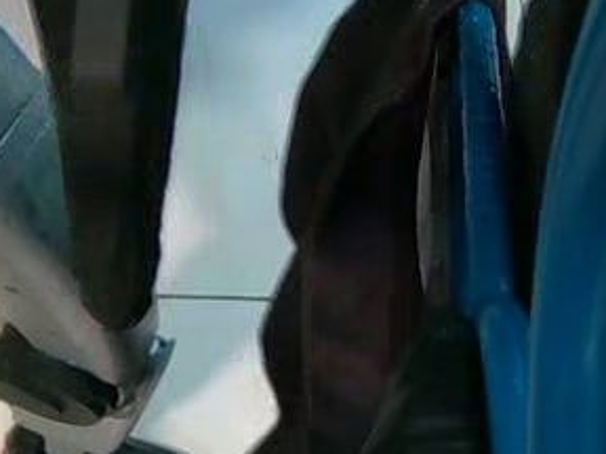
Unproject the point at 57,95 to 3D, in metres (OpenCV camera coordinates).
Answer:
(-0.031, -0.017, 0.115)

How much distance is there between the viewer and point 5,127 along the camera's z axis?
332 mm

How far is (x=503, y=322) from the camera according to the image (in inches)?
2.99

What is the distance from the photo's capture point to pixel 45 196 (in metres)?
0.356

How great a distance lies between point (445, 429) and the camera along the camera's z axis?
0.068 meters

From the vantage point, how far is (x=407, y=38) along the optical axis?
13.6cm

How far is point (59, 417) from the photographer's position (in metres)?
0.500

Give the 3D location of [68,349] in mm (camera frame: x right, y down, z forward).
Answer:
(-119, 63, 451)

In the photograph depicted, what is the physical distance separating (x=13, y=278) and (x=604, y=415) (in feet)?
1.165

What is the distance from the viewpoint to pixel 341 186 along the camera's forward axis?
0.446 feet

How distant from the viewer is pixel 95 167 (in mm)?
117

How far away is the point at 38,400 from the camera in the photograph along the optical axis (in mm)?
486

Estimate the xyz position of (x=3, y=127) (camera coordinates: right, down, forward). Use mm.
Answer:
(-110, -37, 332)
